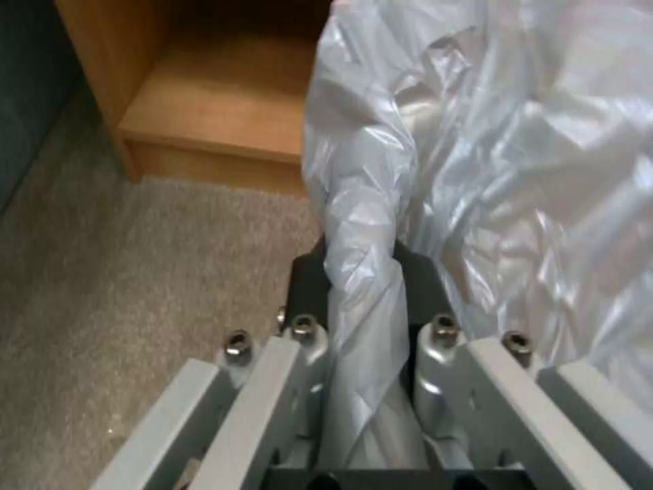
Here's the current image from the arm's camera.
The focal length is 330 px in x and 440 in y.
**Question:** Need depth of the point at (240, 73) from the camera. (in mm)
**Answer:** 460 mm

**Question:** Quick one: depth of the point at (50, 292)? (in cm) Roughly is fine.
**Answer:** 37 cm

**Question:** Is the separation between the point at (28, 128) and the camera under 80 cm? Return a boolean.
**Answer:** True

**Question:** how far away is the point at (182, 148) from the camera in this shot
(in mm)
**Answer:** 422 mm

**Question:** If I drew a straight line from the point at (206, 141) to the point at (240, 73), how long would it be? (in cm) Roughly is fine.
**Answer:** 10 cm

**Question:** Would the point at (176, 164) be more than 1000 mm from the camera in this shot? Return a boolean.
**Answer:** False

